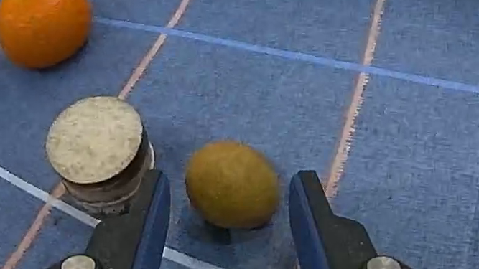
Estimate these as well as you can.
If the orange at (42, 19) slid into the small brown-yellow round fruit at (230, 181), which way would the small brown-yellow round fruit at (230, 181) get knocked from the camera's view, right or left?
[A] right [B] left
A
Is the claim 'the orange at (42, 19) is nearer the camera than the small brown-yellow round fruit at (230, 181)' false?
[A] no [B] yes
B
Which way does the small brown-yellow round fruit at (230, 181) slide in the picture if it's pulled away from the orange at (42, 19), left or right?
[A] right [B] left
A
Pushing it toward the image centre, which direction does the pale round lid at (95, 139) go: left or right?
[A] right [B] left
A
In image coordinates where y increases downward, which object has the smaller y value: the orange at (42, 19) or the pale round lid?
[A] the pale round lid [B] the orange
B
